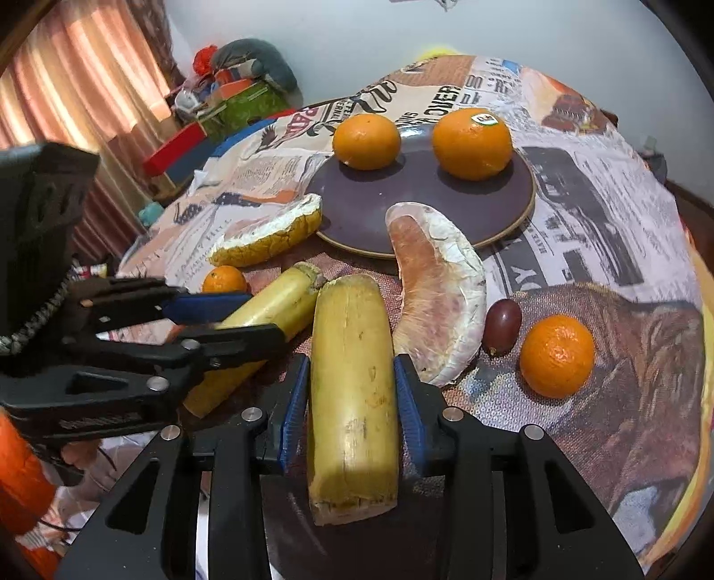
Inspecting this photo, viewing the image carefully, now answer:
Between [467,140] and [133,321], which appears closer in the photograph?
[133,321]

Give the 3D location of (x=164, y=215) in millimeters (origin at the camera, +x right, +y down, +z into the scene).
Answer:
(-311, -136, 376)

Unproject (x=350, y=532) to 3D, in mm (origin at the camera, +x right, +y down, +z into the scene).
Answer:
(1, 102, 87)

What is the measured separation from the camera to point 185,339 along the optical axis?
0.338ft

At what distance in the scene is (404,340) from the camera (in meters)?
0.124

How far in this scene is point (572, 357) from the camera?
0.082 m

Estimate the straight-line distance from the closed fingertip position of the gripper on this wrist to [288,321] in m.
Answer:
0.042

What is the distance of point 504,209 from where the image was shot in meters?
0.161

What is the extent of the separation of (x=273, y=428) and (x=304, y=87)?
1.853 m

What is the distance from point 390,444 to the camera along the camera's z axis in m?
0.087

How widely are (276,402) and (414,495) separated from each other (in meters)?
0.070

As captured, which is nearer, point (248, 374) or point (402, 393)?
point (402, 393)

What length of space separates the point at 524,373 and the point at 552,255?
8.5cm

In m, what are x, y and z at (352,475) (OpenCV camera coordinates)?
(0.001, 0.059, 0.077)

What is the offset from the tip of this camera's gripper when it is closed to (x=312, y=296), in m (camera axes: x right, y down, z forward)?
(-0.021, -0.036, 0.016)

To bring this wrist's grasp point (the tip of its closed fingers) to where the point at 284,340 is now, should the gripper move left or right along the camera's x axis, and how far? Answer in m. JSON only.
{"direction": "left", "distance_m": 0.033}

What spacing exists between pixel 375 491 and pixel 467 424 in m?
0.038

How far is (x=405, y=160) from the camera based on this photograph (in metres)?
0.239

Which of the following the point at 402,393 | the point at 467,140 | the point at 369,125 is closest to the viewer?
the point at 402,393

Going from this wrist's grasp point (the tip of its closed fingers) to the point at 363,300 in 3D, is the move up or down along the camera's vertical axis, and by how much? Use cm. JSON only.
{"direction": "up", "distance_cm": 3.5}

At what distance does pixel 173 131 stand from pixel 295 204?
1.860m

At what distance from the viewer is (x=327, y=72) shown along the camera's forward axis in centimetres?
121.0

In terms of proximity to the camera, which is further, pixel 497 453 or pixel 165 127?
pixel 165 127

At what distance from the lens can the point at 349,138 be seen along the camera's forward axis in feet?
0.711

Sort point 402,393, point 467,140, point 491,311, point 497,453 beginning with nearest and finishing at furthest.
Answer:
point 497,453
point 402,393
point 491,311
point 467,140

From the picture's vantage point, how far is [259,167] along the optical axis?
1.001ft

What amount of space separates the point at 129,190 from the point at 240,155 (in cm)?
148.5
